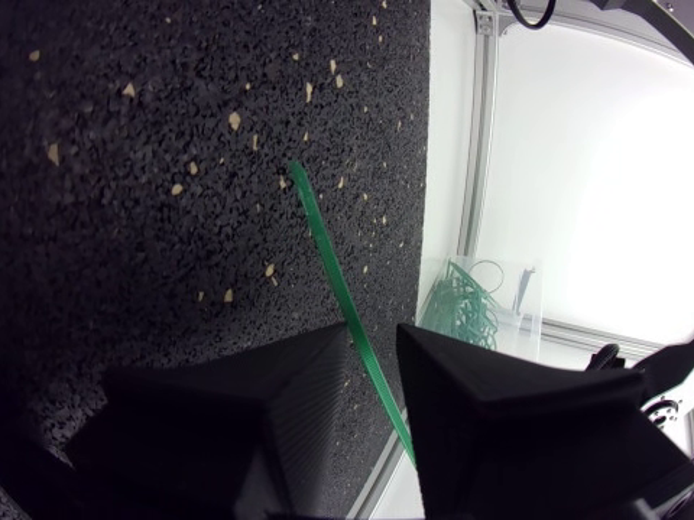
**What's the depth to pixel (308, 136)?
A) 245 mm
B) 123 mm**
B

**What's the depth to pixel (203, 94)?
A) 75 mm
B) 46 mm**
A

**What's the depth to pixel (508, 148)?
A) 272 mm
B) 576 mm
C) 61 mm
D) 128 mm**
B

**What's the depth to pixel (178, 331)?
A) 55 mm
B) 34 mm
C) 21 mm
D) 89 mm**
D

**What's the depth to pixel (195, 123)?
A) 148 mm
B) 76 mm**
B

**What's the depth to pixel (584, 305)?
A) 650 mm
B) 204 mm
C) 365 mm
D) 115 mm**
A

